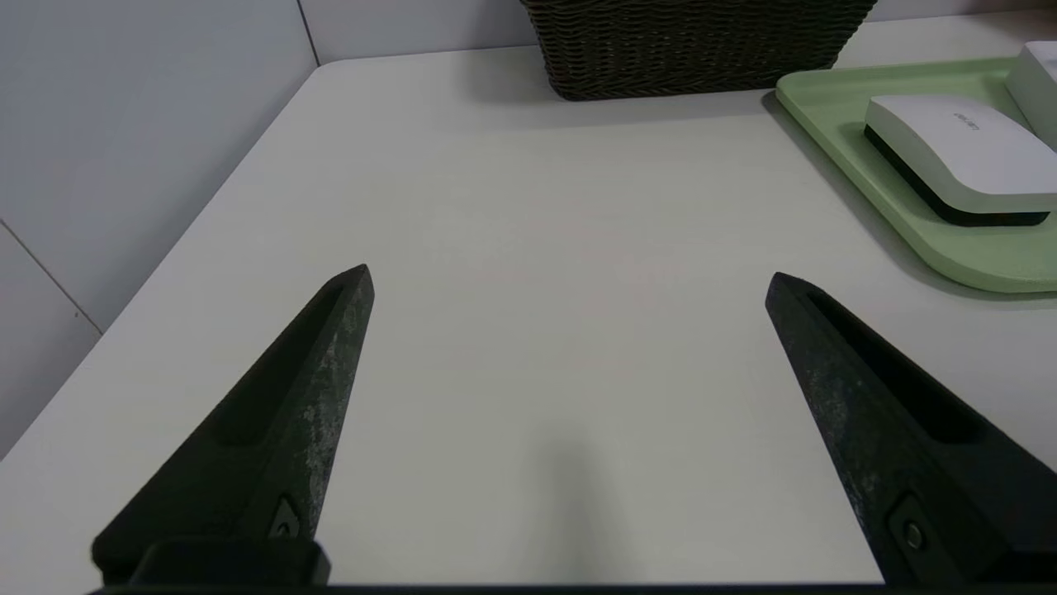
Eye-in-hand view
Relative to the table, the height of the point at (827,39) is 3.9 centimetres.
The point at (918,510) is 10.7 centimetres above the table.
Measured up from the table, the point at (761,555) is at 0.0 centimetres.
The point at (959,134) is 3.2 centimetres above the table.
